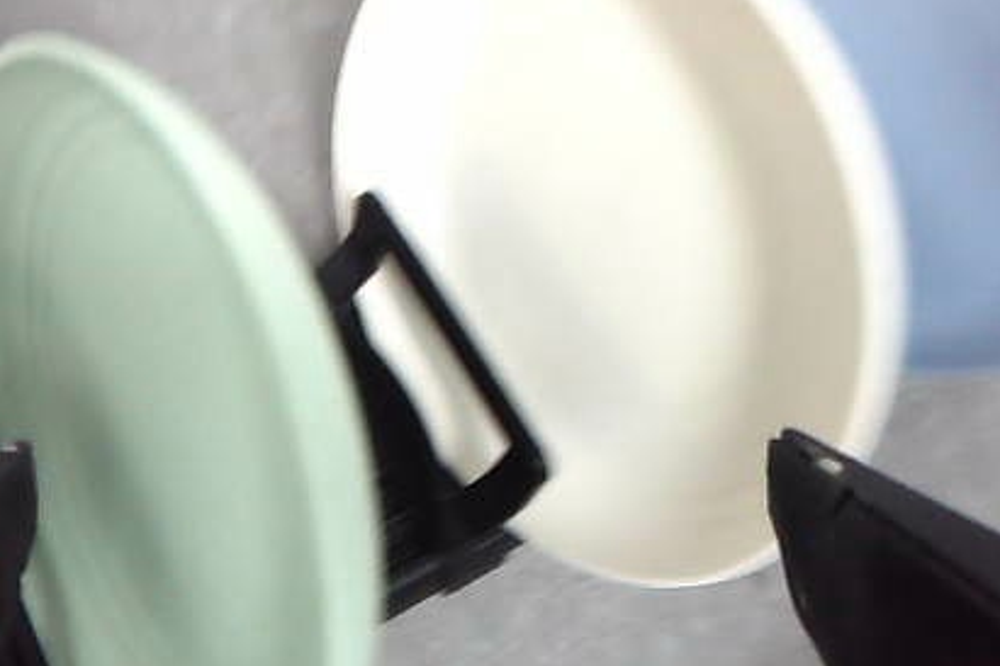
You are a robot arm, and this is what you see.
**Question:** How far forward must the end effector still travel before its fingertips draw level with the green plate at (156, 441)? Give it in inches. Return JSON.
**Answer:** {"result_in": 5}

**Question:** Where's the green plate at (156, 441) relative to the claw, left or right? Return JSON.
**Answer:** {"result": "left"}

